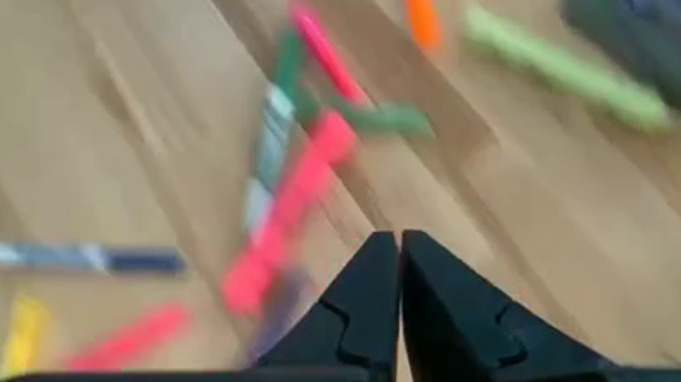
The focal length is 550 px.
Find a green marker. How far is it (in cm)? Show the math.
Location: (630, 99)
Edge pixels: (464, 19), (672, 123)
Size in pixels = sqrt((672 - 464)^2 + (123 - 19)^2) = 233 px
Real size: about 12.7 cm
Distance from the camera = focal length * real size / size in pixels = 550 * 12.7 / 233 = 30.0 cm
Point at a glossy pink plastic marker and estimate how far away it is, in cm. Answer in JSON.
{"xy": [311, 29], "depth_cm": 36.3}
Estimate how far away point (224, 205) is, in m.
0.332
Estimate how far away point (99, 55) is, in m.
0.397
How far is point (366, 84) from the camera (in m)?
0.345
